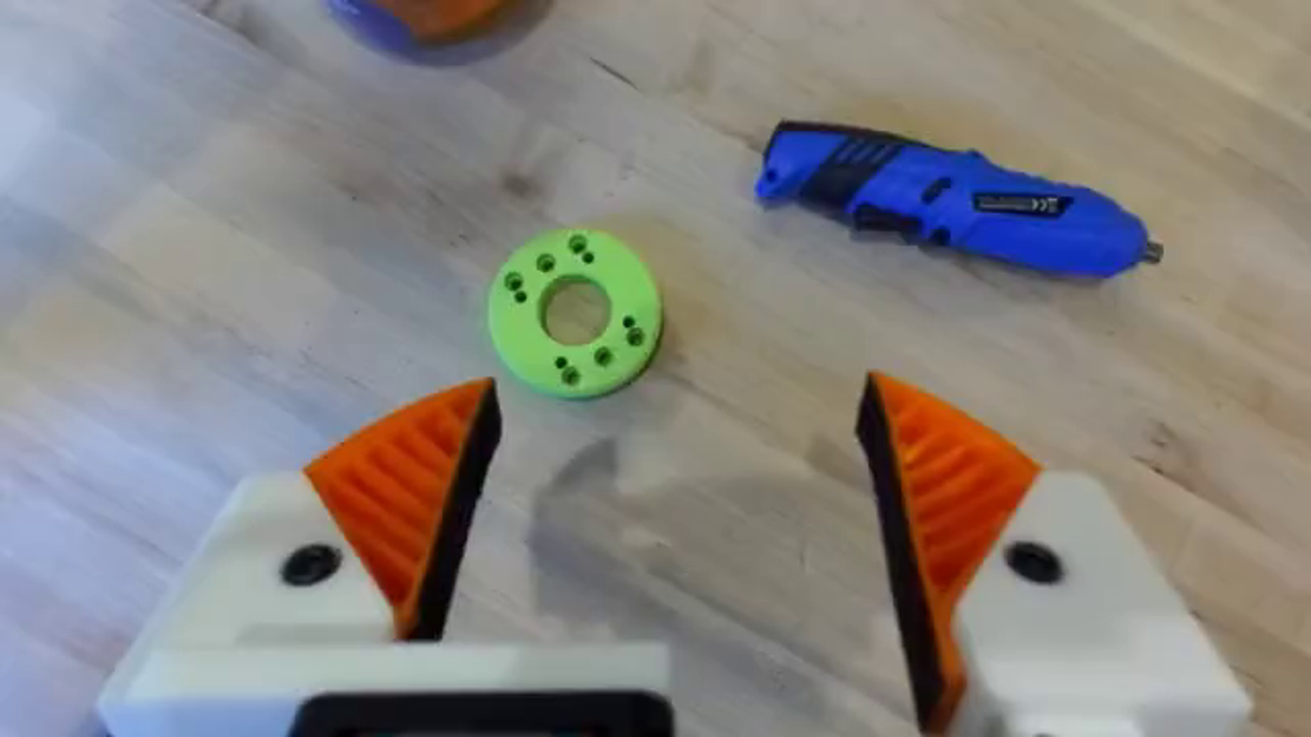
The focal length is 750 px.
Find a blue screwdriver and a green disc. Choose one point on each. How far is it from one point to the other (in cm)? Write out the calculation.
Blue screwdriver: pixel (908, 187), depth ~ 38.0 cm
Green disc: pixel (576, 371), depth ~ 38.3 cm
Offset in the image plane ~ 19.3 cm
Depth offset = 38.3 - 38.0 = 0.3 cm
Total distance = sqrt(offset in the image plane**2 + depth offset**2) = sqrt(19.3**2 + 0.3**2) = 19.3 cm
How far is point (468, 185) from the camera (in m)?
0.411
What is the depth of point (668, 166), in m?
0.417
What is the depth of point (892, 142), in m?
0.385
